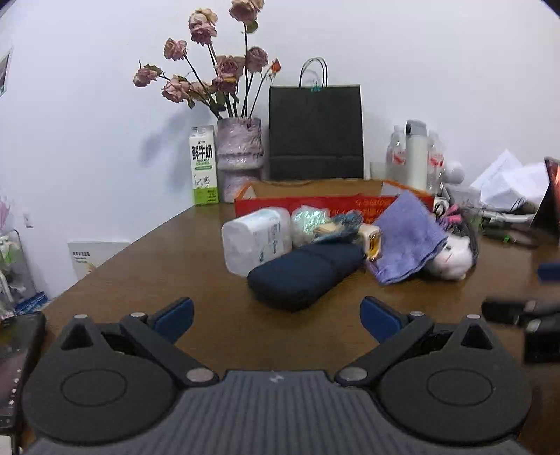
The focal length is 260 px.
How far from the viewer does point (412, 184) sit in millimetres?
627

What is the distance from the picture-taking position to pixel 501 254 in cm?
29.6

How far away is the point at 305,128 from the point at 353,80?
0.253 meters

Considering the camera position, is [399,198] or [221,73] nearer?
[399,198]

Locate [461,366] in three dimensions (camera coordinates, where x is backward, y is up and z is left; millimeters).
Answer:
(-51, -36, -50)

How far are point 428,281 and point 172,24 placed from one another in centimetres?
104.5

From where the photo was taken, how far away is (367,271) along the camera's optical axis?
29.2 cm

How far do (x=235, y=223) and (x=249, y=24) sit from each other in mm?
490

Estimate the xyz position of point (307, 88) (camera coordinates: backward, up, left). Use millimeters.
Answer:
(-621, 391, -79)

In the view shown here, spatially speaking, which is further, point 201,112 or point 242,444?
point 201,112

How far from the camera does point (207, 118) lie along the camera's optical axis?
2.482 ft

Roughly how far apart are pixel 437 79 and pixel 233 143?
704 millimetres

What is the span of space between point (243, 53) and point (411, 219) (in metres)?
0.729

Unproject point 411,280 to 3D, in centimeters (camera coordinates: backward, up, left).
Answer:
(-26.3, -5.2, -15.0)

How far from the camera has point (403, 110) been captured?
27.12 inches

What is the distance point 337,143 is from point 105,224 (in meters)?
0.916

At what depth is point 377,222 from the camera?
360 mm

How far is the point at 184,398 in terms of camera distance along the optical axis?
0.158ft

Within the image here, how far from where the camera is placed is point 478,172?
0.707 meters

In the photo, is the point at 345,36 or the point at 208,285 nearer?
the point at 208,285

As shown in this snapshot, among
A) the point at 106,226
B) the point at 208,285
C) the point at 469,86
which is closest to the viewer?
the point at 208,285

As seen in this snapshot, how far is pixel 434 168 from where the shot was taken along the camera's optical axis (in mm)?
693

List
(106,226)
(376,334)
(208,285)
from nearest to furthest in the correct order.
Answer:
(376,334) < (208,285) < (106,226)
